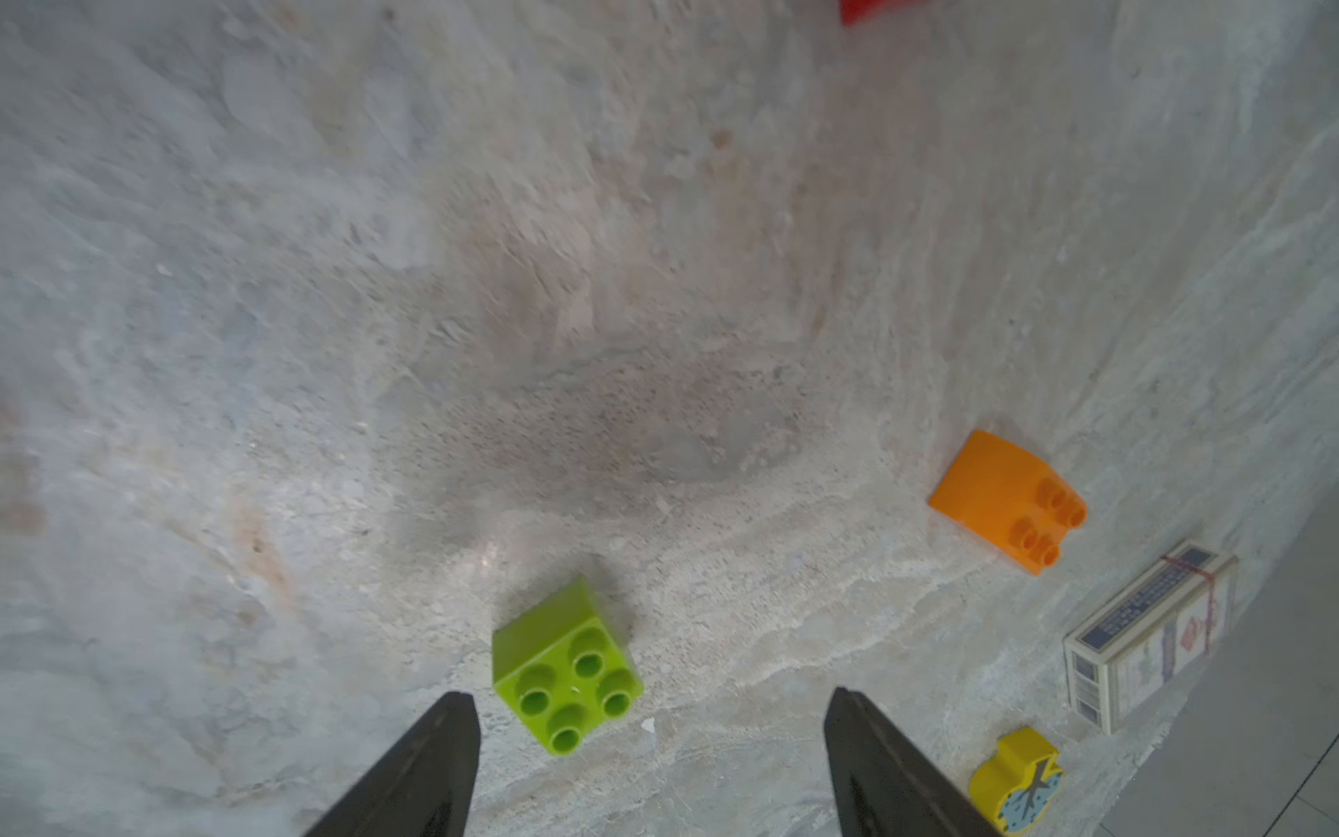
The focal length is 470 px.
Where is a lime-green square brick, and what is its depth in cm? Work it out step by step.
Location: (565, 675)
Edges: (526, 613), (600, 724)
Size in pixels = √((600 - 526)² + (724 - 613)²) = 133 px
Physical size ≈ 3.7 cm
Depth = focal length · physical size / size in pixels = 470 · 3.7 / 133 = 13.1 cm
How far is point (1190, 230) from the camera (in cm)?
18.2
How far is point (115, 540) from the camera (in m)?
0.104
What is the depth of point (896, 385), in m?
0.158
